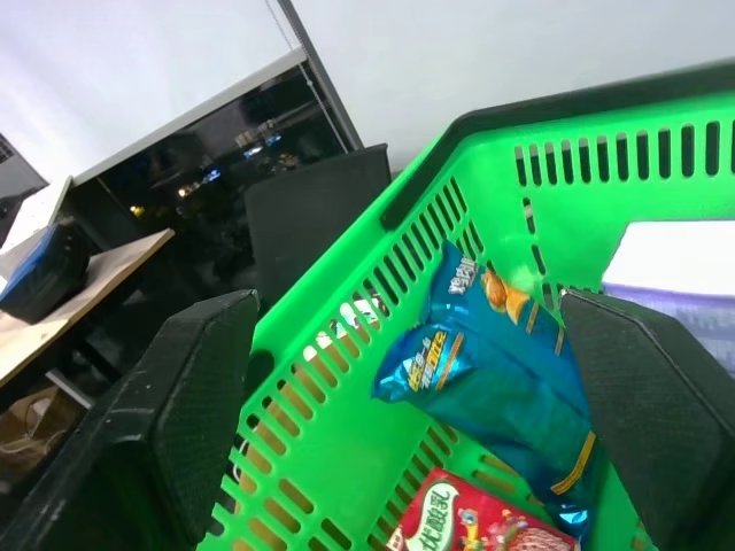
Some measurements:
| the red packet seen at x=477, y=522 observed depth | 28.1 centimeters |
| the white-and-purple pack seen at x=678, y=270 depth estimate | 26.4 centimeters |
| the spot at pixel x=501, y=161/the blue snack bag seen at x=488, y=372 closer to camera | the blue snack bag seen at x=488, y=372 |
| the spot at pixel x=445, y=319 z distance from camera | 29.9 centimeters |
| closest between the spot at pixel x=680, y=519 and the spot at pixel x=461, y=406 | the spot at pixel x=680, y=519 |
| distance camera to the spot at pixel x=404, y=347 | 29.5 centimeters |
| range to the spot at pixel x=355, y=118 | 93.3 centimeters |
